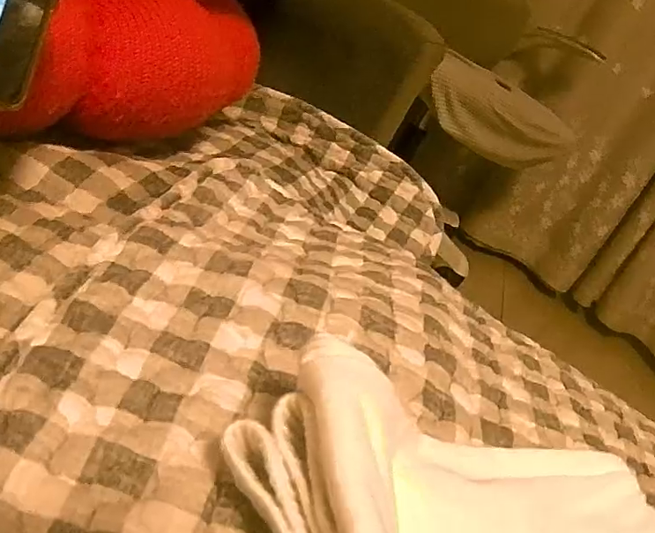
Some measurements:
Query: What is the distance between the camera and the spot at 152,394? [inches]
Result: It's about 7.7 in away.
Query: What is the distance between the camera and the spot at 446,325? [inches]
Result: It's about 13.3 in away.
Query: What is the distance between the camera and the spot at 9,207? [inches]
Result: It's about 10.7 in away.
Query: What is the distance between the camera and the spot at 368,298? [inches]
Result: It's about 12.0 in away.
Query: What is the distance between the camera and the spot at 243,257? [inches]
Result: It's about 11.3 in away.
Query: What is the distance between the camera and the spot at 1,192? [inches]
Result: It's about 11.4 in away.
